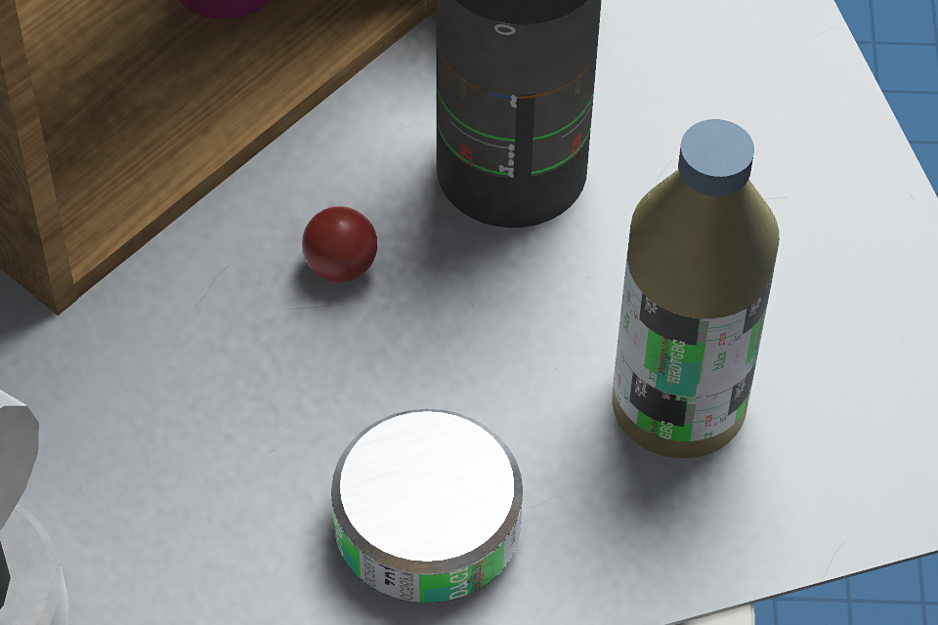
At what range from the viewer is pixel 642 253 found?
3.380 ft

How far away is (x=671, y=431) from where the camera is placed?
1112 millimetres

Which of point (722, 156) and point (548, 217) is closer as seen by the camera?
point (722, 156)

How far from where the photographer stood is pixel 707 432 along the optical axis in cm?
111.4

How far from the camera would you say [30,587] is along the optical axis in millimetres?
1048

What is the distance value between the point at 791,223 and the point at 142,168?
32.3 centimetres

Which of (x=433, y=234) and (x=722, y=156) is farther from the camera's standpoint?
(x=433, y=234)

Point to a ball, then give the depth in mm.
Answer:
(339, 243), 1158 mm

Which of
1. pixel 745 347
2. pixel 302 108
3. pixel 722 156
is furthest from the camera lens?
pixel 302 108

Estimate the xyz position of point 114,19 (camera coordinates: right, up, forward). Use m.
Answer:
(-0.183, 0.152, 1.265)

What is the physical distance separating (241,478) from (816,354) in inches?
10.98

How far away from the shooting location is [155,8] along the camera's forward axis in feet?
4.165

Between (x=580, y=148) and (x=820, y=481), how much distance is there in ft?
0.654

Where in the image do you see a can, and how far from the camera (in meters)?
(427, 505), 1.074 meters

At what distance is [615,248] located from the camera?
47.21 inches

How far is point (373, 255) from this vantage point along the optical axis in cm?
117.1

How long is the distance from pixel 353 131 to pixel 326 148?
0.017m

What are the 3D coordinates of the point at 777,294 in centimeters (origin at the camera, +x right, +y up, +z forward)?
(14.9, 0.9, 118.4)

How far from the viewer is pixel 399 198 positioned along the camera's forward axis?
3.987ft
